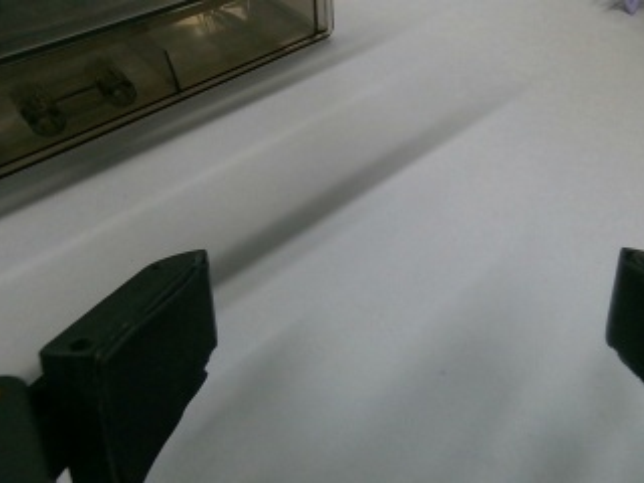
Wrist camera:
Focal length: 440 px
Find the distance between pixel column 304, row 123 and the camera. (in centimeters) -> Around 18.0 cm.
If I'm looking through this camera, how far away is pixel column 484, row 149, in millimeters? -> It's about 167 mm away.
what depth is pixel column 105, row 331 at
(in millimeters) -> It's 65 mm away.
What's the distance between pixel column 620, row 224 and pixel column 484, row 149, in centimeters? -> Somewhere around 5.6 cm.
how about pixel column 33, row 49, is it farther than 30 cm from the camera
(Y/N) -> N
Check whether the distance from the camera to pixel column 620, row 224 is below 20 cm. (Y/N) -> Y
